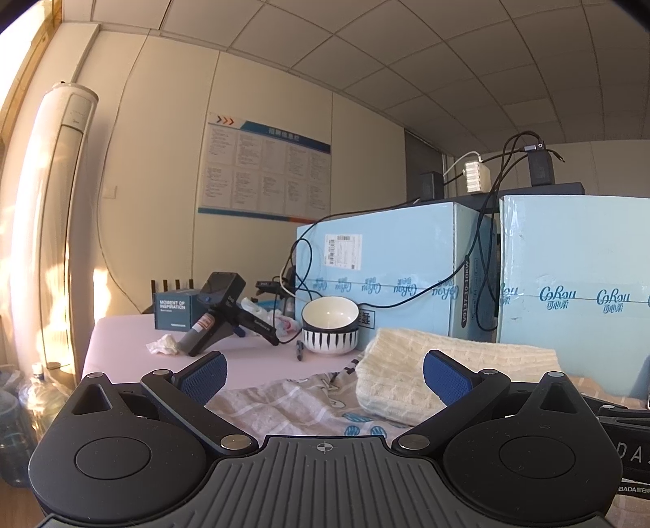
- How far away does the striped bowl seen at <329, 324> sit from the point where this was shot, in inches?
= 24
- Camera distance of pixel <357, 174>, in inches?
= 112
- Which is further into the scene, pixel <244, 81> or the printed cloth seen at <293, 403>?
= pixel <244, 81>
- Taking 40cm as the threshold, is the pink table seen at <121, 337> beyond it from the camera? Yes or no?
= Yes.
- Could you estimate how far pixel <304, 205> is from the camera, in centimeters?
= 247
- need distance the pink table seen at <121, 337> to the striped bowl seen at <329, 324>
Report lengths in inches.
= 19
